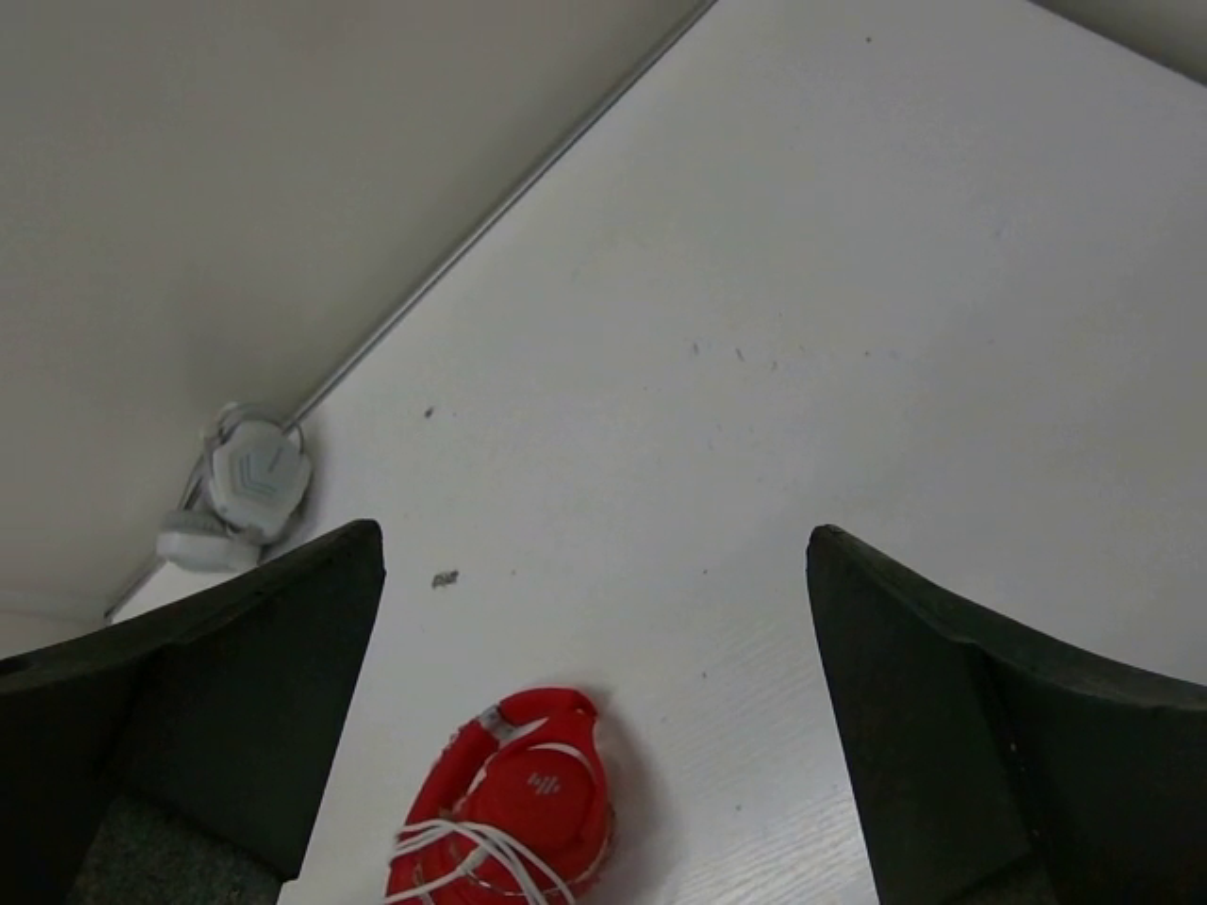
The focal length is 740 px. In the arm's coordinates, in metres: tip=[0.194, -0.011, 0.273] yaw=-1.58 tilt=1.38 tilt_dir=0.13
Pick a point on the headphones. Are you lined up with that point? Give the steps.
Headphones: at (510, 821)
Spot straight below the gripper: (961, 695)
Error right in the image: about -0.208 m
Error up in the image: about -0.052 m
Image right, in the arm's axes = (cos(yaw), sin(yaw)) = (cos(-1.58), sin(-1.58)) = (-0.009, -1.000)
Image up, in the arm's axes = (-sin(yaw), cos(yaw)) = (1.000, -0.009)
Move = error right * image right + error up * image up = -0.208 * (-0.009, -1.000) + (-0.052) * (1.000, -0.009) = (-0.050, 0.208) m
New position = tip + move = (0.194, -0.011) + (-0.050, 0.208) = (0.144, 0.197) m
Length of the move = sqrt((-0.050)^2 + 0.208^2) = 0.214 m
Lined up (within 0.02 m)? 0.214 >= 0.02, so no
